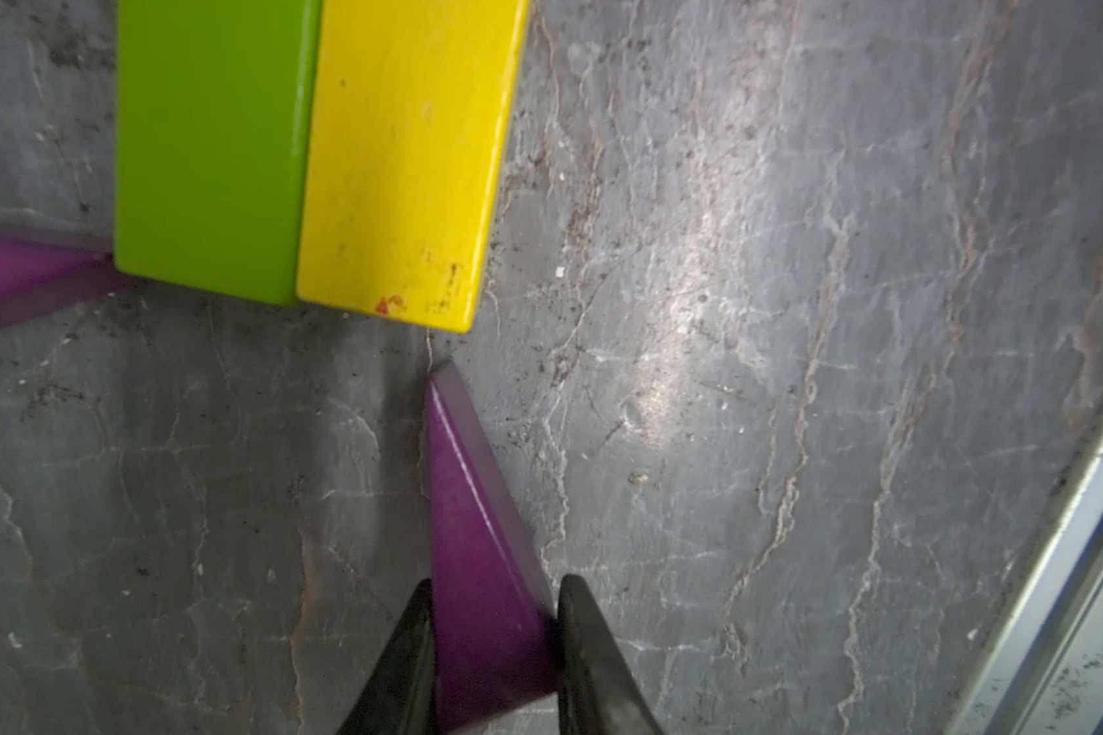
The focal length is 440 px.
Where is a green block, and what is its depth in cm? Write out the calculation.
Position in the image: (217, 51)
Endpoints: (117, 131), (306, 146)
Span in the image = √((306 - 117)² + (146 - 131)²) = 190 px
True span ≈ 2.8 cm
Distance from the camera = focal length × true span / span in the image = 440 × 2.8 / 190 = 6.5 cm
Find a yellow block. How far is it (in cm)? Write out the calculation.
Position in the image: (417, 70)
Endpoints: (310, 138), (500, 160)
Span in the image = √((500 - 310)² + (160 - 138)²) = 191 px
True span ≈ 2.8 cm
Distance from the camera = focal length × true span / span in the image = 440 × 2.8 / 191 = 6.5 cm
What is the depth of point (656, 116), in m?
0.09
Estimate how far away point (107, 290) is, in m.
0.10
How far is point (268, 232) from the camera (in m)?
0.07
